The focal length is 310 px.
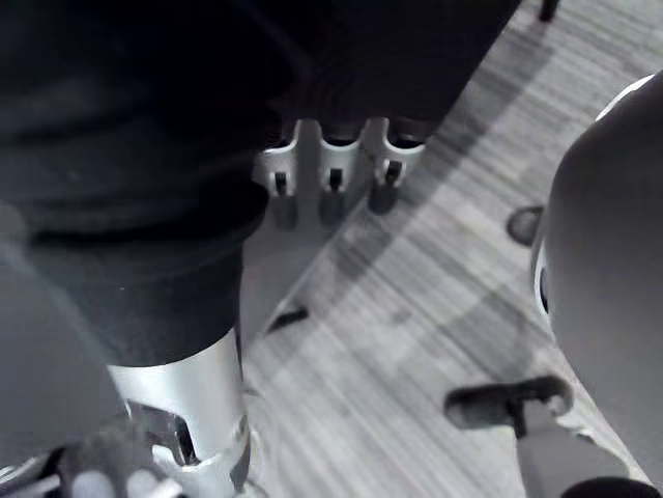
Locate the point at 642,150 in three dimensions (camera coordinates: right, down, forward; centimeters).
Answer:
(15.2, -5.1, 14.5)

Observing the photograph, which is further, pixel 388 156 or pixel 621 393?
pixel 621 393

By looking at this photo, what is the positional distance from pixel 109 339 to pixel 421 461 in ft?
2.372

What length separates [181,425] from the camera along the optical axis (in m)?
0.077

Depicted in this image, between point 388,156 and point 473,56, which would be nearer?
point 473,56

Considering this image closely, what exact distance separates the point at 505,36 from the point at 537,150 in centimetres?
21.9

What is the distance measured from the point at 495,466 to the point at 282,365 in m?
0.482

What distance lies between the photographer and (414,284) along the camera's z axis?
0.630 metres

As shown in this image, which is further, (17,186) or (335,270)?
(335,270)

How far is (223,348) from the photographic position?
7.7cm

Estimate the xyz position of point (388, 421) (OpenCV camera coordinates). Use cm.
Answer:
(14.3, 34.0, 65.4)

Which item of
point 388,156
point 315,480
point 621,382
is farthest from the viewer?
point 315,480

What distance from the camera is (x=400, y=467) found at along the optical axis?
64.3cm

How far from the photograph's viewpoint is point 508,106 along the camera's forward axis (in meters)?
0.553

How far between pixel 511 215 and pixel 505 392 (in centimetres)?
31.2

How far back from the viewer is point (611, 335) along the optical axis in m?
0.162

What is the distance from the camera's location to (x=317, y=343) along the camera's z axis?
2.415 feet

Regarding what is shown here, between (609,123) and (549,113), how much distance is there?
45.4 cm

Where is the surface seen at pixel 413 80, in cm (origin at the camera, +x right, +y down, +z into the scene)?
(2.3, -4.4, 7.8)

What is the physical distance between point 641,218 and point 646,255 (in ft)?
0.058

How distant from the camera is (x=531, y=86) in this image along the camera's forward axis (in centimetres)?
53.6

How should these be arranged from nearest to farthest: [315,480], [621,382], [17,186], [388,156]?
[17,186] → [388,156] → [621,382] → [315,480]

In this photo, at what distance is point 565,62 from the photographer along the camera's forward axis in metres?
0.515
